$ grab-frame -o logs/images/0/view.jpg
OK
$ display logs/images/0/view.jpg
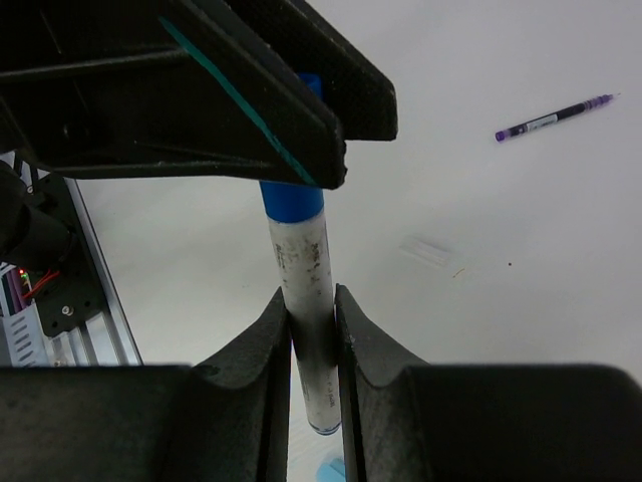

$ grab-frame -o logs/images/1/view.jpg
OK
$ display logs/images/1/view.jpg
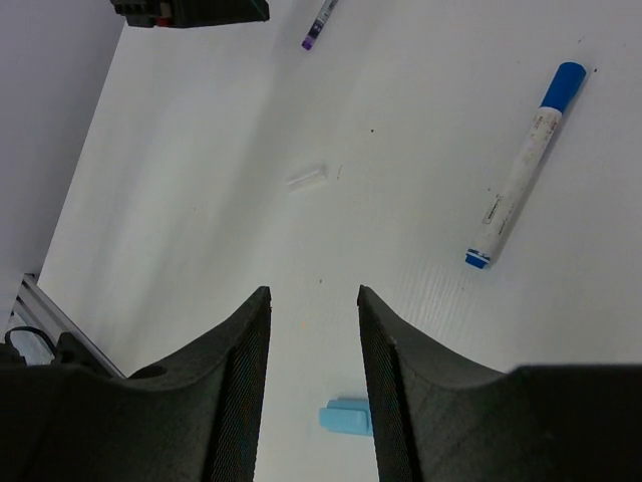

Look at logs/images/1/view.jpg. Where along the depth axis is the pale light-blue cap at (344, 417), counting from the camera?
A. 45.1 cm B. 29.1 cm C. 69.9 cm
B
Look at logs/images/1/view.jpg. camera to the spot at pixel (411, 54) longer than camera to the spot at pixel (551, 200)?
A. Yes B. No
A
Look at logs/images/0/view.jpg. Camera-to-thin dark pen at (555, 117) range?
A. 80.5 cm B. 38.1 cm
B
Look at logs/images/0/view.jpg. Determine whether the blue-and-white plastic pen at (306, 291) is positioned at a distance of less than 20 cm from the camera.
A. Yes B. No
A
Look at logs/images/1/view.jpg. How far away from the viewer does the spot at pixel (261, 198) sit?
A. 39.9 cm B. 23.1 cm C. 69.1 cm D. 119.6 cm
A
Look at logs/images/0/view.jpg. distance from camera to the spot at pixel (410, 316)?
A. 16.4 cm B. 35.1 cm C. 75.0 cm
B
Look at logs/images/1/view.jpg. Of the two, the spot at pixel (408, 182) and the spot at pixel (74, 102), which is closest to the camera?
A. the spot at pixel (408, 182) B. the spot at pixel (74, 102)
A
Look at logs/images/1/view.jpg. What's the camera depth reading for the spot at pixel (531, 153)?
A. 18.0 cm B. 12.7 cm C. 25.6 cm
C
